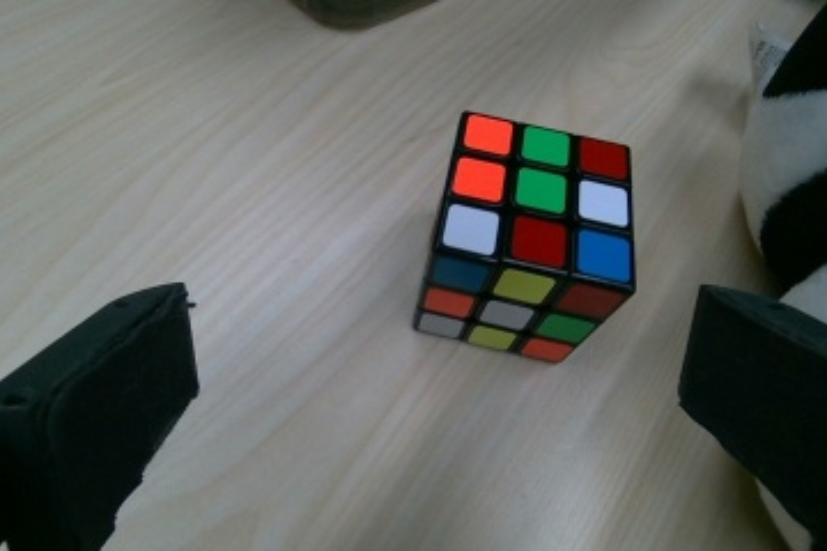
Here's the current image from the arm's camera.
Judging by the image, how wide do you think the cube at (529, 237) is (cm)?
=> 5.6
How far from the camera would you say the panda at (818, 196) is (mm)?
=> 154
